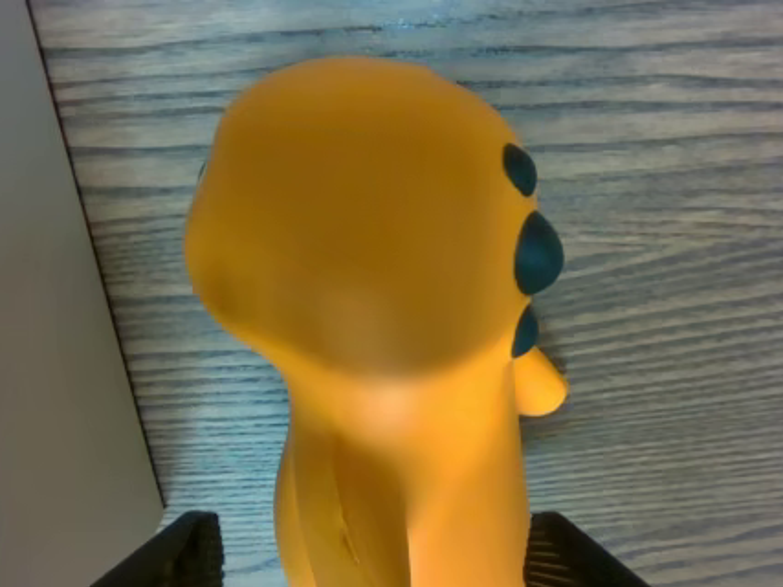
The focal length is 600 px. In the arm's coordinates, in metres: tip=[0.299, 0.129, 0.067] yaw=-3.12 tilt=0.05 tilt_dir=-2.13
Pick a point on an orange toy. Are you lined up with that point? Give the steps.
Orange toy: at (374, 250)
Spot straight below the gripper: (361, 531)
Offset right in the picture ≈ 0.002 m
Offset up in the picture ≈ 0.045 m
Picture right, in the arm's axes = (cos(yaw), sin(yaw)) = (cos(-3.12), sin(-3.12)) = (-1.000, -0.022)
Picture up, in the arm's axes = (-sin(yaw), cos(yaw)) = (0.022, -1.000)
Move = offset right × picture right + offset up × picture up = 0.002 × (-1.000, -0.022) + 0.045 × (0.022, -1.000) = (-0.001, -0.045) m
Target = tip + move = (0.299, 0.129) + (-0.001, -0.045) = (0.298, 0.084) m
Length of the move = √((-0.001)² + (-0.045)²) = 0.045 m
Lined up (within 0.02 m)? 0.045 ≥ 0.02, so no
